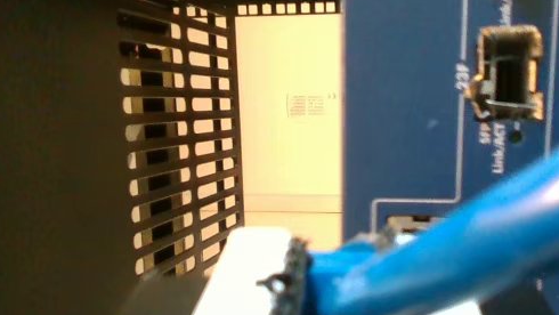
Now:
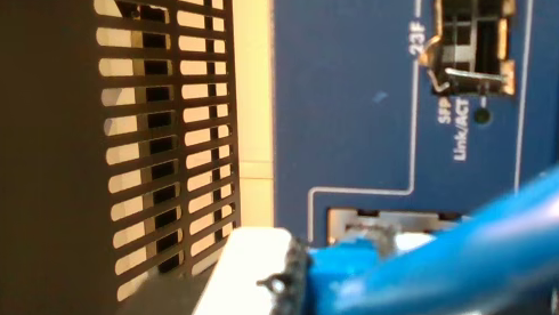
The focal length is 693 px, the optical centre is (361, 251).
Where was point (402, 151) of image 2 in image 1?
[450, 167]
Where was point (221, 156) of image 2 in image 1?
[226, 188]
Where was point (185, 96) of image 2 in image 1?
[196, 131]
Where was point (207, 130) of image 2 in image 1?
[213, 163]
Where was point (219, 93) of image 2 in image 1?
[224, 127]
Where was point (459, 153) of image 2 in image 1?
[497, 167]
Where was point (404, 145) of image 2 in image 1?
[451, 162]
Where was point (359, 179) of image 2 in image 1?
[414, 191]
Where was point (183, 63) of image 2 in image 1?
[193, 100]
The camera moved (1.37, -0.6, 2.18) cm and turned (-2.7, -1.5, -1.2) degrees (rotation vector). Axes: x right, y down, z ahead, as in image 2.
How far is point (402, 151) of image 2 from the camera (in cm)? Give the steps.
Same point in image 1: (450, 167)
Lens distortion: small
Without the rotation = (450, 167) rotated by (2.7, 1.5, 1.2) degrees = (471, 135)
Disparity in x = 471 − 402 = 69 px
Pixels from centre = 471 − 361 = 110 px
Depth = (focal length × move right − pixels from centre × move ahead) / disparity = (693 × 1.37 − 110 × 2.18) / 69 = (949.41 − 239.8) / 69 = 709.61 / 69 = 10.3 cm
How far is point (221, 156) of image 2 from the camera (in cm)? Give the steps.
Same point in image 1: (226, 188)
Lens distortion: small
Without the rotation = (226, 188) rotated by (2.7, 1.5, 1.2) degrees = (246, 153)
Disparity in x = 246 − 221 = 25 px
Pixels from centre = 246 − 361 = -115 px
Depth = (focal length × move right − pixels from centre × move ahead) / disparity = (693 × 1.37 − (-115) × 2.18) / 25 = (949.41 − (-250.7)) / 25 = 1200.11 / 25 = 48.0 cm
